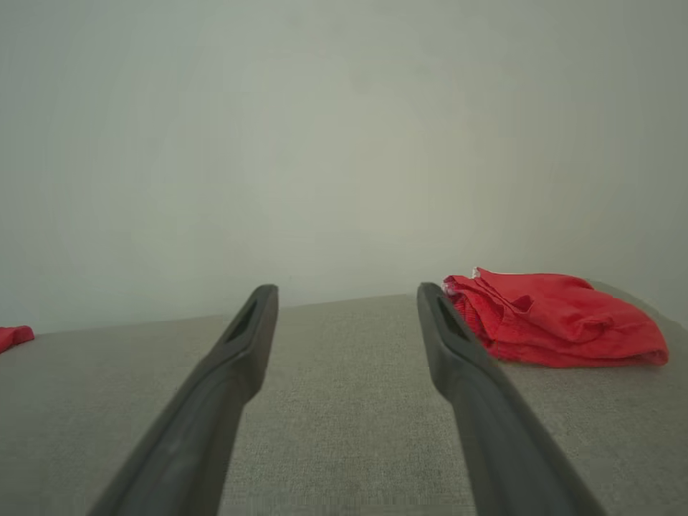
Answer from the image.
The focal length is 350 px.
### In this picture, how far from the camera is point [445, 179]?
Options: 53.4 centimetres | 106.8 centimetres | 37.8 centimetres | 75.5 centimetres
53.4 centimetres

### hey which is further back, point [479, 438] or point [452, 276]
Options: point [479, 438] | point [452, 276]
point [452, 276]

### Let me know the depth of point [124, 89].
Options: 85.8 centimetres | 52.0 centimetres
52.0 centimetres

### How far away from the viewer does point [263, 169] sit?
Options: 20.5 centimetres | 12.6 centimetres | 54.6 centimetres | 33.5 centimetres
54.6 centimetres

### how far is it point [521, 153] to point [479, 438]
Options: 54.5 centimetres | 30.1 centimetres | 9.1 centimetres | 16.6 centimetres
54.5 centimetres

